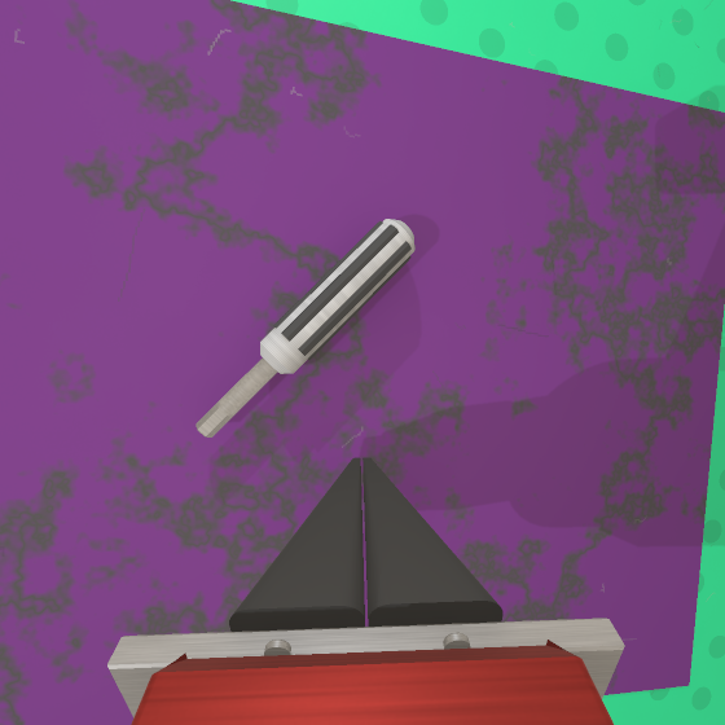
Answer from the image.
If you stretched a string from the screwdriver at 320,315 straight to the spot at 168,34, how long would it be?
approximately 10.8cm
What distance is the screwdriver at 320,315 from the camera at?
approximately 12.5cm
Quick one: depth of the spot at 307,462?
approximately 14.3cm
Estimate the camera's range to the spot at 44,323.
approximately 12.5cm
